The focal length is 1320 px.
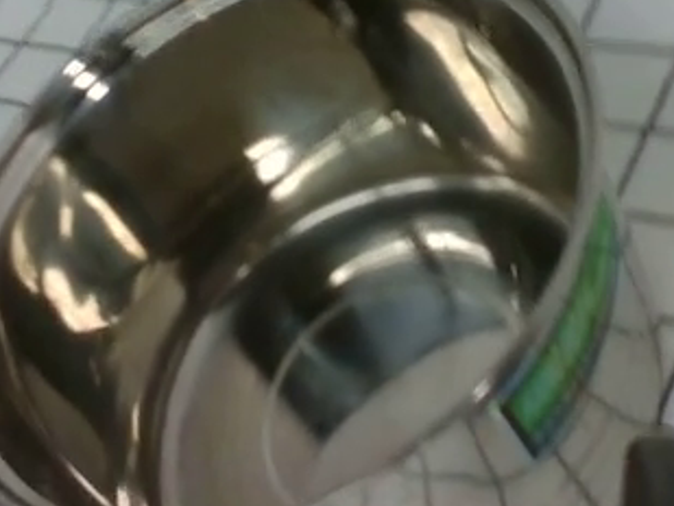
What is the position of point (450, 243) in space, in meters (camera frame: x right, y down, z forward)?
(0.043, -0.004, 0.502)

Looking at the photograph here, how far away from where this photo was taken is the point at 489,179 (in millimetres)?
491

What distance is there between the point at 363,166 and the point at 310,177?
21 millimetres

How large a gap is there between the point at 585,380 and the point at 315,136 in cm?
16.7

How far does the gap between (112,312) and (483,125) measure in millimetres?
151

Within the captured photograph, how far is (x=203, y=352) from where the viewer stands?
0.513m

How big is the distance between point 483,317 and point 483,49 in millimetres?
105

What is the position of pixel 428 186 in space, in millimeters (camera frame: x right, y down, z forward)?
(35, -25, 501)

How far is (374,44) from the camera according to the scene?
1.509 feet

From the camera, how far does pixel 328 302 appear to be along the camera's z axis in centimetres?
51.3

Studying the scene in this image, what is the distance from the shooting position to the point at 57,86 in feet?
1.474

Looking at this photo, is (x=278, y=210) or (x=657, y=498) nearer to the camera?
(x=657, y=498)

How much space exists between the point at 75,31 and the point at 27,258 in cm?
27.7

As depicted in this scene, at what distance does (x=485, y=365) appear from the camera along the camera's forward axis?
480 mm

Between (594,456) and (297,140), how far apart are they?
0.169 metres

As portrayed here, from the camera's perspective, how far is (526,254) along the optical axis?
485mm

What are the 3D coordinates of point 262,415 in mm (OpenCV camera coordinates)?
(-28, 61, 504)

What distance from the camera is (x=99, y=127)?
0.457 m

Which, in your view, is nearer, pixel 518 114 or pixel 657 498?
pixel 657 498

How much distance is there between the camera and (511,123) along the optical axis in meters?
0.463
